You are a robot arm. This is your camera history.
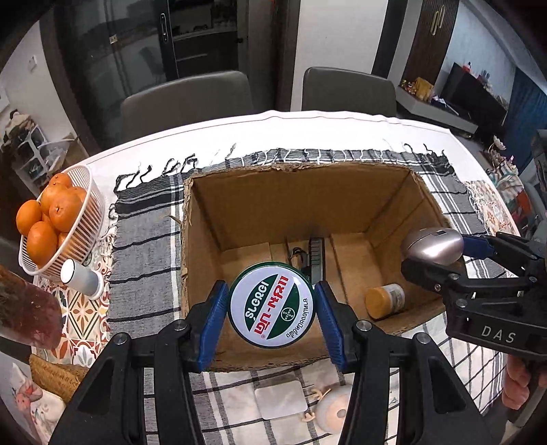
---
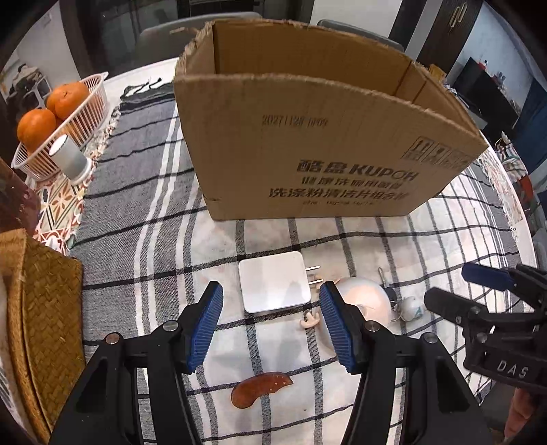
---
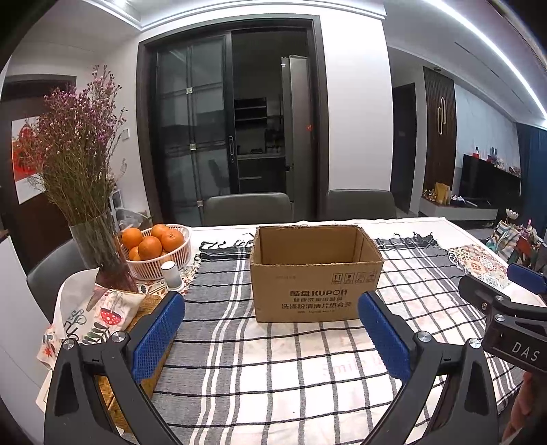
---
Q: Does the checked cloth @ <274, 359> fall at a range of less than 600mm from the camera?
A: yes
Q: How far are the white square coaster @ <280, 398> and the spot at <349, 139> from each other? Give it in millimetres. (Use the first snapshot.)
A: 518
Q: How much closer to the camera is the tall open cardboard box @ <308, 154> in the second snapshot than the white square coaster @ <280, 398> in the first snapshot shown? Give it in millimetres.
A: 63
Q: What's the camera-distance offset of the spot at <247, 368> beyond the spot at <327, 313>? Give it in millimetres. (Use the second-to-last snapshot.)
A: 55
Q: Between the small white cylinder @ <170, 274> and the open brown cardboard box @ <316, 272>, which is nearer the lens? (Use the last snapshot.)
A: open brown cardboard box
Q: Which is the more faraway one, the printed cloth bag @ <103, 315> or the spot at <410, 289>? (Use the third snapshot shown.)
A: spot at <410, 289>
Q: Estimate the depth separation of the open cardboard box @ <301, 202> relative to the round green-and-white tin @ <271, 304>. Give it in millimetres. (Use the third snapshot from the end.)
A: 109
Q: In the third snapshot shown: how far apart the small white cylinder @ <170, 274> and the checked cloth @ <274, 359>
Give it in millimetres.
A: 319
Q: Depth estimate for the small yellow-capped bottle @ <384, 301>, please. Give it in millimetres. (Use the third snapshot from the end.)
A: 217
